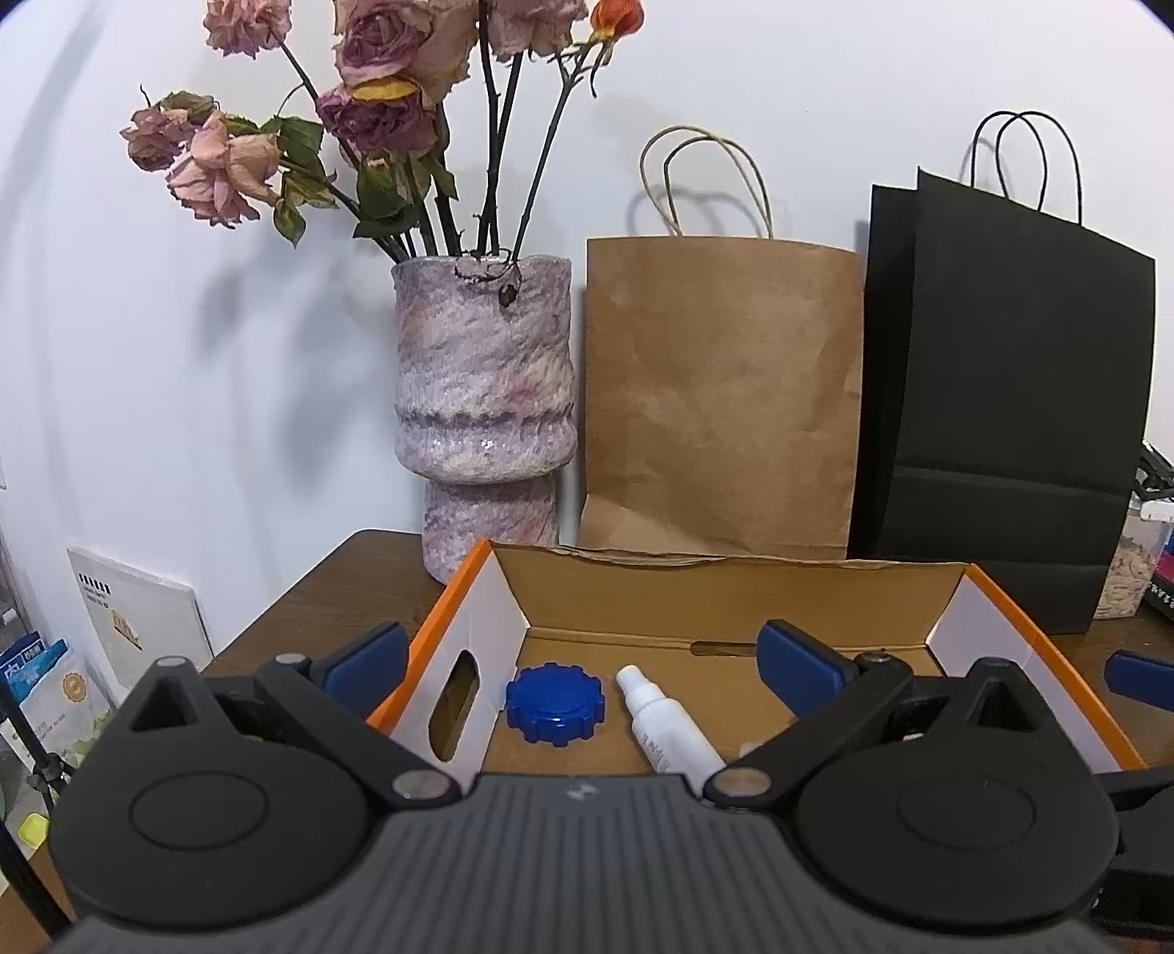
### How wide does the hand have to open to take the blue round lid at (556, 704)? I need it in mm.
~51 mm.

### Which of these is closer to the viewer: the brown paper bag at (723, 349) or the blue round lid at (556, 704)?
The blue round lid.

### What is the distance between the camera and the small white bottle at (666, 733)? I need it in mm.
~238 mm.

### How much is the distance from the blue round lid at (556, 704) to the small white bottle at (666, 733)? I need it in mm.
~61 mm.

